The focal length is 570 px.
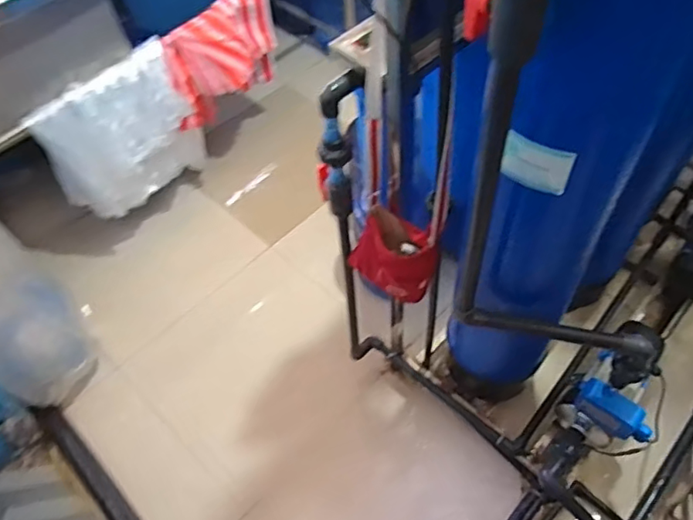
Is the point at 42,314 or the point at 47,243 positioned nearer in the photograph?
the point at 42,314

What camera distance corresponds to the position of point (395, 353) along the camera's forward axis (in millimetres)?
1556

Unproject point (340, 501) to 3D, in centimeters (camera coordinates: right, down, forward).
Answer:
(-1.1, 64.1, 151.7)

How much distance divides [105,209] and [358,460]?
1018 millimetres

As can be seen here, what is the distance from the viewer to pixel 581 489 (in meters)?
1.336

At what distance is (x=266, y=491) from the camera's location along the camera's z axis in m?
1.484

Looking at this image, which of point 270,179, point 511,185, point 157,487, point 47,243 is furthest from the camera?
point 270,179

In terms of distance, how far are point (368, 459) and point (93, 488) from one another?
69.4 centimetres

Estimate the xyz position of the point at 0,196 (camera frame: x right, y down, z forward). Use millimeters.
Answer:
(-1178, -218, 2056)

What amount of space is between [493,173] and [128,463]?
48.87 inches

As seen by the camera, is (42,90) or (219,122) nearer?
(42,90)

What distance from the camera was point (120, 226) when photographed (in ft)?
6.392

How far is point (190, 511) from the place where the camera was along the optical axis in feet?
4.707

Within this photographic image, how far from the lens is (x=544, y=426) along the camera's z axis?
1418mm

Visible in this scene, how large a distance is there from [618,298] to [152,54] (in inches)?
61.02

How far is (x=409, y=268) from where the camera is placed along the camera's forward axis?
1082 millimetres

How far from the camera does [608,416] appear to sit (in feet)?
3.833

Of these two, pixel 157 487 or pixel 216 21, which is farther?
pixel 216 21

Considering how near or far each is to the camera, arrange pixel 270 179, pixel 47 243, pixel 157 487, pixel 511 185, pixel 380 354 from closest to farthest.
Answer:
pixel 511 185 → pixel 157 487 → pixel 380 354 → pixel 47 243 → pixel 270 179

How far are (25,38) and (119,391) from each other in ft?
3.106

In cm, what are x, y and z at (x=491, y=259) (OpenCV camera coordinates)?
(27.6, -0.1, 104.6)

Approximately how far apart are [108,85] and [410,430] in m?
1.262

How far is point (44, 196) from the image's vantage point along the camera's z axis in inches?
84.37
